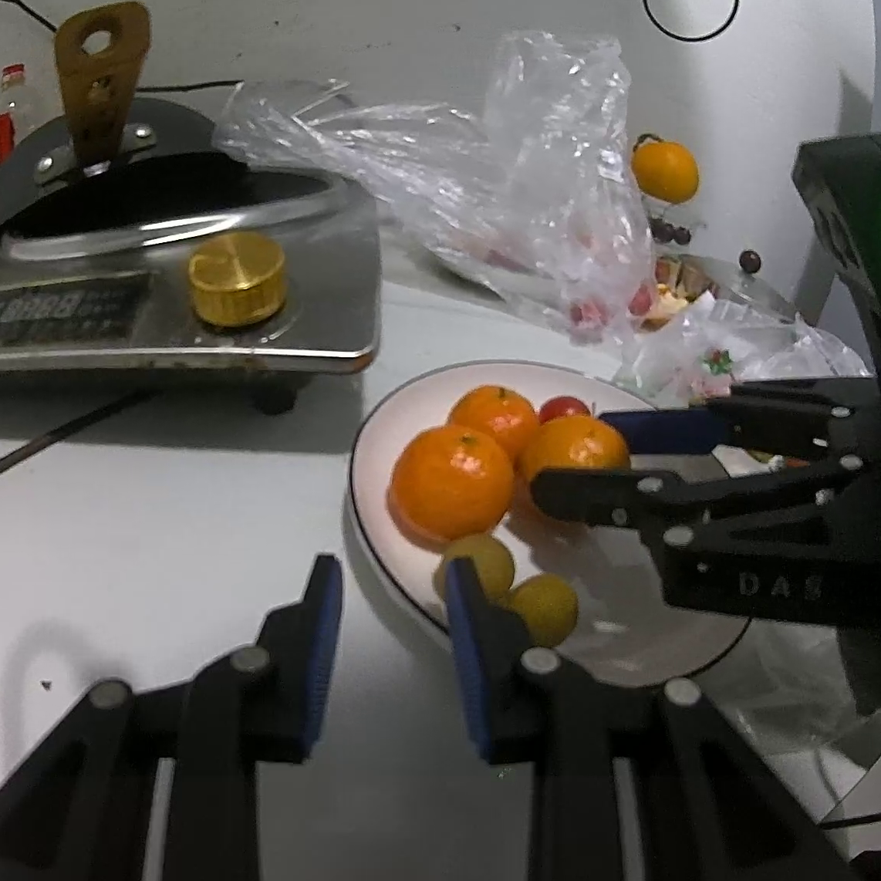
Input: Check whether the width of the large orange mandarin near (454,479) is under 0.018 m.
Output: no
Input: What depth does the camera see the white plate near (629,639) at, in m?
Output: 0.145
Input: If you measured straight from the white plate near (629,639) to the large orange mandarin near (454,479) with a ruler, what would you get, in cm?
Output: 8.8
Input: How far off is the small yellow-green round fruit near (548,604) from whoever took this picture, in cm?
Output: 13.3
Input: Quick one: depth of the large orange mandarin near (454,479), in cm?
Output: 15.5
